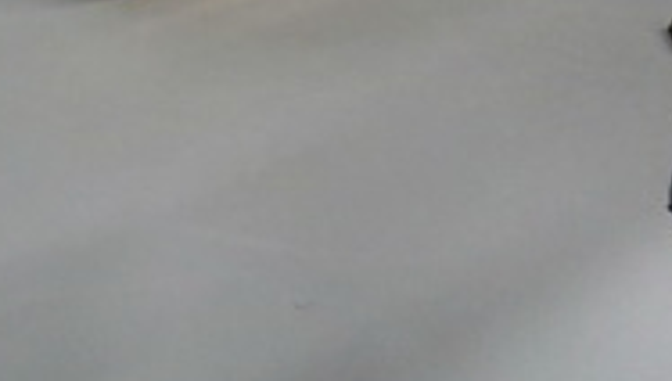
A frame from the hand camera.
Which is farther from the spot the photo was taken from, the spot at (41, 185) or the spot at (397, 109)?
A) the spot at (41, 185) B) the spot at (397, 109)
B
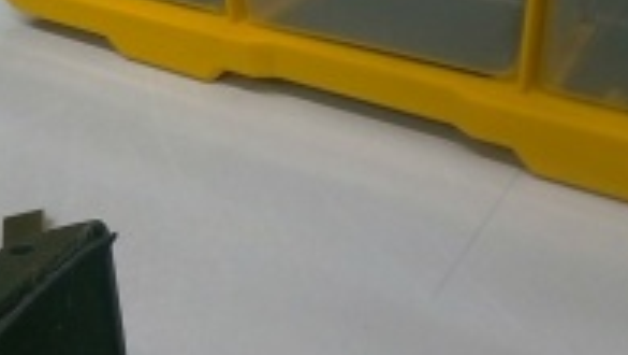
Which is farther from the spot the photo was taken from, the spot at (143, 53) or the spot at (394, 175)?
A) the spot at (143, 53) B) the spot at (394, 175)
A
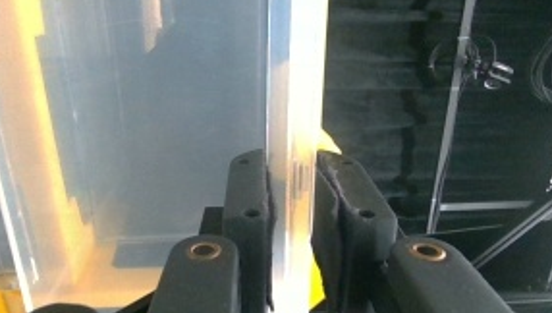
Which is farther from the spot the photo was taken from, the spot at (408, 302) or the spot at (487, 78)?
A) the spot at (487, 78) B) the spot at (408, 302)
A
